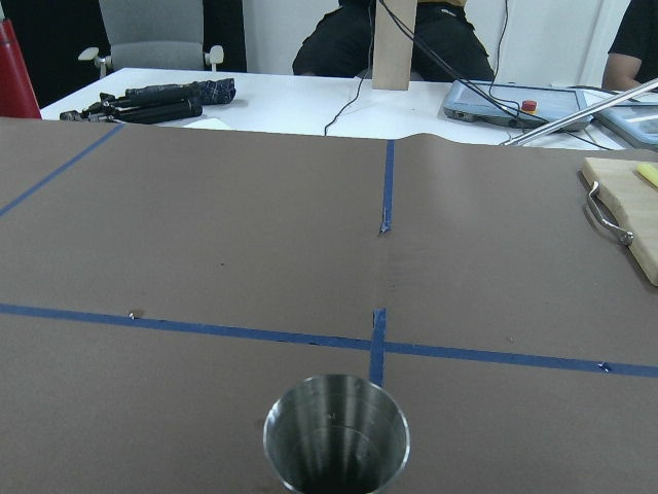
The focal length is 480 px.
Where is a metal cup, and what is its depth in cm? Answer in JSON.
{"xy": [336, 431], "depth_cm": 18.0}
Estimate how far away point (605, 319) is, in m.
0.37
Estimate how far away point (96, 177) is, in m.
0.57
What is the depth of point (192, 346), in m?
0.35
